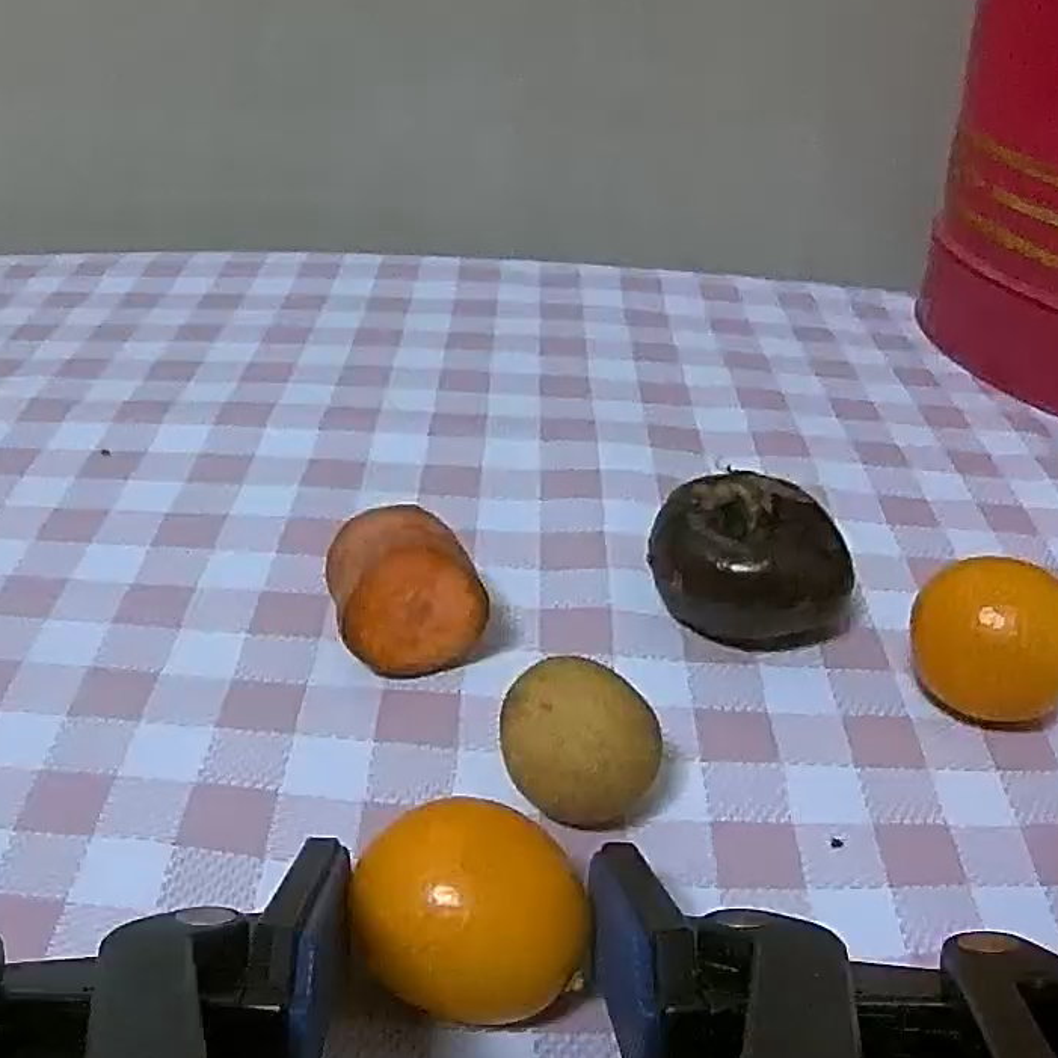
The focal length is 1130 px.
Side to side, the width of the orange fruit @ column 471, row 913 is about 0.031 meters.
